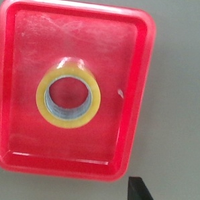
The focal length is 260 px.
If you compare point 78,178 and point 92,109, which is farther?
point 78,178

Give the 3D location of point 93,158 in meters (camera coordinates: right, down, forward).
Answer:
(-0.016, 0.120, 0.544)

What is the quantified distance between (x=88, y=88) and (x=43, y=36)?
125mm

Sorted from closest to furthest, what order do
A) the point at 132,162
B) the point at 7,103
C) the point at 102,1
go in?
the point at 102,1 → the point at 7,103 → the point at 132,162

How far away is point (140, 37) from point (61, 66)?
148mm

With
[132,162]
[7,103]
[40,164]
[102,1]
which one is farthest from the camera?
[132,162]

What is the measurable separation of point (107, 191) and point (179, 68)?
299 mm

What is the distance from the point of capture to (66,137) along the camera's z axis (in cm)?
52.4

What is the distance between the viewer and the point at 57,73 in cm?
42.7

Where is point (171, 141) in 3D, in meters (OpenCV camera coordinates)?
(0.143, 0.084, 0.549)

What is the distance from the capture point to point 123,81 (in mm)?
496

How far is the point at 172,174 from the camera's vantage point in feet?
1.886

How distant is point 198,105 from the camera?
526 mm

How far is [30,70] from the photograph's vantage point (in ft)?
1.548

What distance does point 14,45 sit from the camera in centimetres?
45.3

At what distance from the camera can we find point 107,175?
0.526m

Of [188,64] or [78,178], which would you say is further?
[78,178]

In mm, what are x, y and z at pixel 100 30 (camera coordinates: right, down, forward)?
(1, -123, 459)

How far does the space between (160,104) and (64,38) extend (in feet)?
0.729

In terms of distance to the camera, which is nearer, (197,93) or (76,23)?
(76,23)

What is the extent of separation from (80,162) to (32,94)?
17.3 centimetres

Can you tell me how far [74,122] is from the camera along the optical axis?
46.2 cm

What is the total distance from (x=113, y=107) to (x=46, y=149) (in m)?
0.160
